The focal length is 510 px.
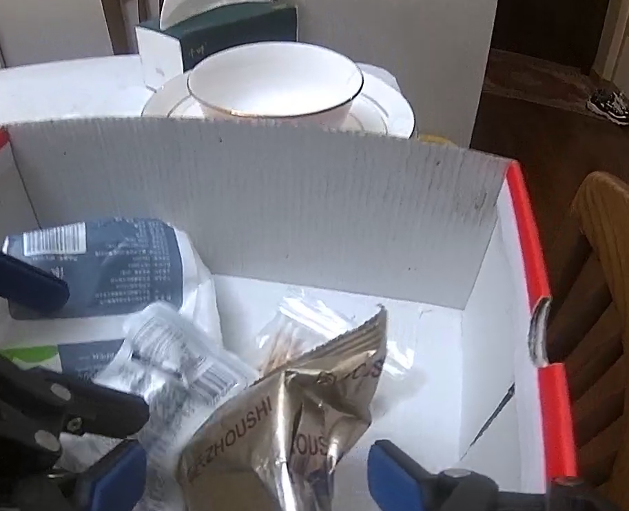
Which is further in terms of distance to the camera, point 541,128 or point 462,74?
point 541,128

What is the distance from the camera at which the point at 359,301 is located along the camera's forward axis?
300mm

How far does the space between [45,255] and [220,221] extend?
0.320 ft

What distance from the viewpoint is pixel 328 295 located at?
300 millimetres

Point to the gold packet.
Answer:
[284,445]

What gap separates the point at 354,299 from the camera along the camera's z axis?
0.301 metres

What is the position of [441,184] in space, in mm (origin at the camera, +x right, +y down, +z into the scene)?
(62, -35, 245)

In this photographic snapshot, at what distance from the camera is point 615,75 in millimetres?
2414

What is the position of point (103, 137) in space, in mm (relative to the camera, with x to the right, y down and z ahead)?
(-110, -66, 254)

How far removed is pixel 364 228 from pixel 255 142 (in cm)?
7.3

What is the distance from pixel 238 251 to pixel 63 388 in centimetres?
17.0

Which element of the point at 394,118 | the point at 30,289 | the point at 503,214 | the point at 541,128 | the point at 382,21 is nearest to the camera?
the point at 30,289

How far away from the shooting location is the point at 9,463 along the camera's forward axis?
99 mm

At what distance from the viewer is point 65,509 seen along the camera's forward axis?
68 millimetres

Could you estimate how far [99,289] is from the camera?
0.238 meters

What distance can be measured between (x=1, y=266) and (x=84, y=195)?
107 mm

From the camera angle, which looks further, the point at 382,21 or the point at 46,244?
the point at 382,21

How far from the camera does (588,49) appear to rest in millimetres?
2519
